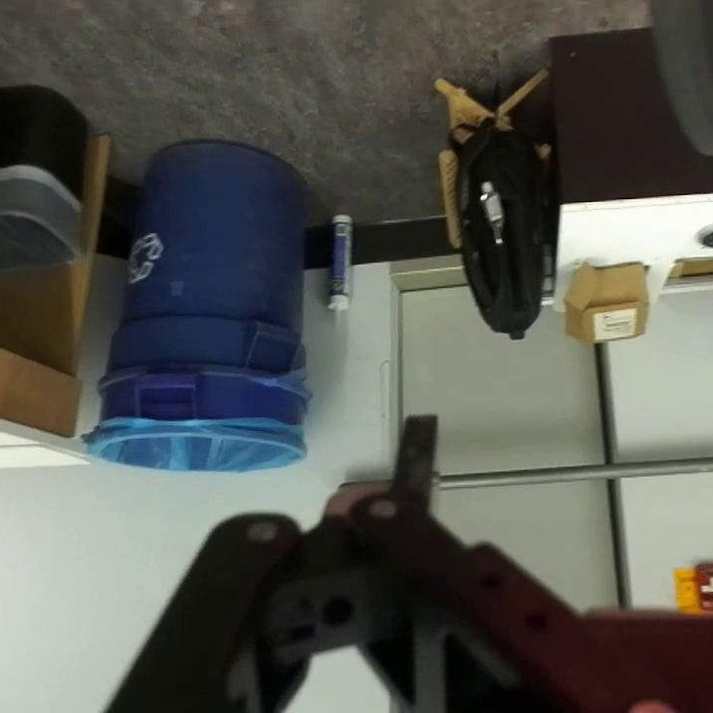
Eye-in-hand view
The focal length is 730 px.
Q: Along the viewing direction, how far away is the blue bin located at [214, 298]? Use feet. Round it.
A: 7 feet
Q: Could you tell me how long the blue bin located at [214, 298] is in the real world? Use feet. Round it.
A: 3 feet
